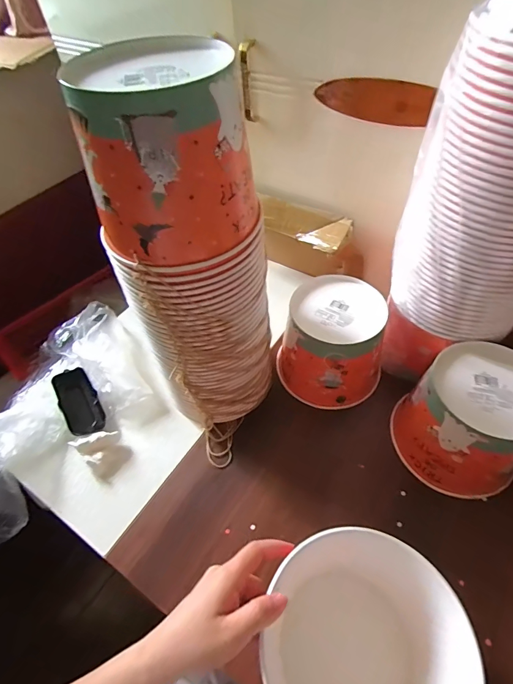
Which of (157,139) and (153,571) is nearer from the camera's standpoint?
(157,139)

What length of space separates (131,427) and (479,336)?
48.8 centimetres

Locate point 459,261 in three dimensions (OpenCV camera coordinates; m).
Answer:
(0.211, -0.084, 0.393)

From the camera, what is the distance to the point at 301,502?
49.1 cm

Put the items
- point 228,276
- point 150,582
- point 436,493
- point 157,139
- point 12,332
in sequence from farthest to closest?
point 12,332 > point 436,493 > point 150,582 > point 228,276 > point 157,139

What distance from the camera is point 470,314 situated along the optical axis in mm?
439

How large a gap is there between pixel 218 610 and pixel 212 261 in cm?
29.0

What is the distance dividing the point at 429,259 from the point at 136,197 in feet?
1.042

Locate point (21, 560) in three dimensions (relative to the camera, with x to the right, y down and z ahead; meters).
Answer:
(-0.680, 0.632, 1.095)

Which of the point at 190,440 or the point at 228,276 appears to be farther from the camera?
the point at 190,440

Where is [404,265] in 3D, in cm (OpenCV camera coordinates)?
(18.6, -9.6, 47.3)

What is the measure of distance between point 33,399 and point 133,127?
1.525ft

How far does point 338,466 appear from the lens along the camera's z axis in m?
0.513

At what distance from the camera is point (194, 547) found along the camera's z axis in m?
0.462

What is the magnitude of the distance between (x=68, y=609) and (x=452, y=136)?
1.475 meters

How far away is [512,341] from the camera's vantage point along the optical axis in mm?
479

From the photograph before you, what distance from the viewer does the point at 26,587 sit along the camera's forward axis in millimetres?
1095

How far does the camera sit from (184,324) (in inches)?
15.69

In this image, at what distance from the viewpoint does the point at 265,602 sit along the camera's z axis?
29.9 cm

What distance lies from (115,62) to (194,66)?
2.59 inches

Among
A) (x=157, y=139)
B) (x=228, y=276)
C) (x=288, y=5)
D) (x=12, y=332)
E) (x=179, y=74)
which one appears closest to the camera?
(x=157, y=139)

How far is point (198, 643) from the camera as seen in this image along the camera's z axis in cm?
28.0

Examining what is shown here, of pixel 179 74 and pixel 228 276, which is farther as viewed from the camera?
pixel 228 276
